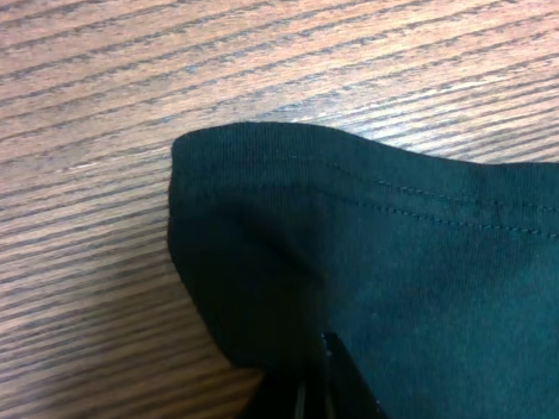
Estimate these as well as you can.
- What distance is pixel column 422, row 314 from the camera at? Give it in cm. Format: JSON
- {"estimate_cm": 10.1}
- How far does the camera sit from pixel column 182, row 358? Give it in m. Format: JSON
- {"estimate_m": 0.102}
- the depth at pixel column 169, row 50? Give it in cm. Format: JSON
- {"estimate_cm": 11.8}
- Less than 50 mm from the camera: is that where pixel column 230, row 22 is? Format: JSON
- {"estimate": false}
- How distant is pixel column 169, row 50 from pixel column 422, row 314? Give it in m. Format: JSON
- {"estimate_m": 0.105}
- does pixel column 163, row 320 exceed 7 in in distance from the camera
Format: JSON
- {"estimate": false}
